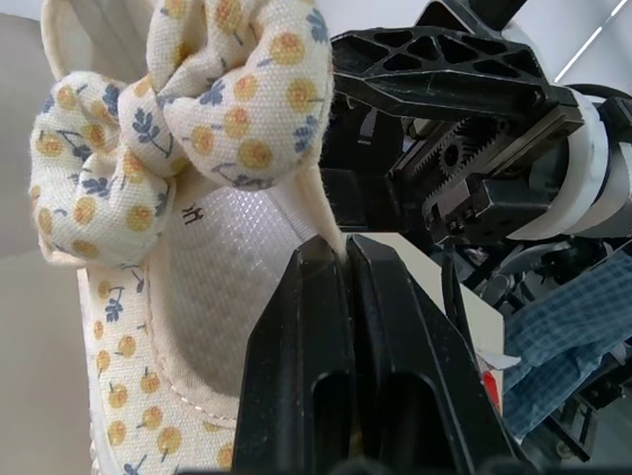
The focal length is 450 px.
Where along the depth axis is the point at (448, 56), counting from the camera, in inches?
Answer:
approximately 4.9in
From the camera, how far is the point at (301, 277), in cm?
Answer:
approximately 7.5cm
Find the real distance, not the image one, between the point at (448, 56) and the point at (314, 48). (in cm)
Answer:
approximately 7.8cm
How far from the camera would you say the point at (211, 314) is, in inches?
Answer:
approximately 4.6in
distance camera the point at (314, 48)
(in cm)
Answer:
approximately 6.1cm
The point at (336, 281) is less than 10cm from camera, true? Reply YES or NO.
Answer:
YES
